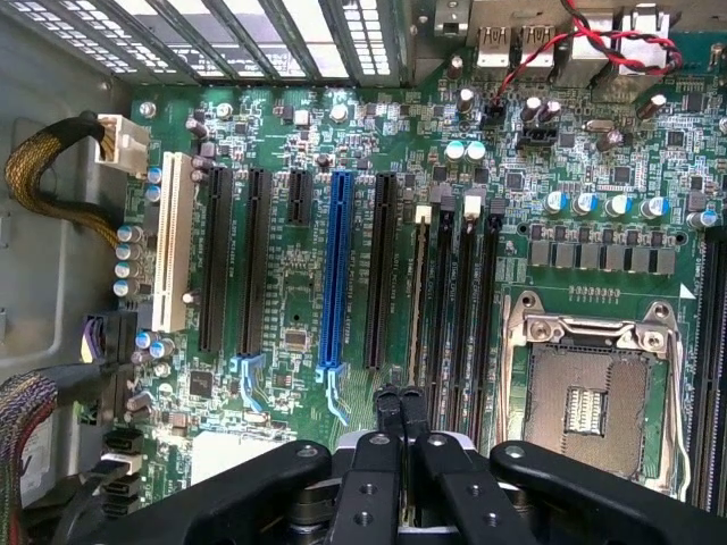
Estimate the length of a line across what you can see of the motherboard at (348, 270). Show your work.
Actual span ≈ 27.0 cm
Opposite edges: (118, 273), (703, 267)
Apparent span = sqrt((703 - 118)^2 + (273 - 267)^2) = 585 px
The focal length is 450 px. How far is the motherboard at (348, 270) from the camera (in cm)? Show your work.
Depth = focal length * actual span / apparent span = 450 * 27.0 / 585 = 20.8 cm
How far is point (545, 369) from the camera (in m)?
0.20
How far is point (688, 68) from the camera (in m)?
0.19
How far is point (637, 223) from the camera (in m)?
0.19
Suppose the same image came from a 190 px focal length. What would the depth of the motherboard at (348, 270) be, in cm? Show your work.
Depth = focal length * actual span / apparent span = 190 * 27.0 / 585 = 8.8 cm
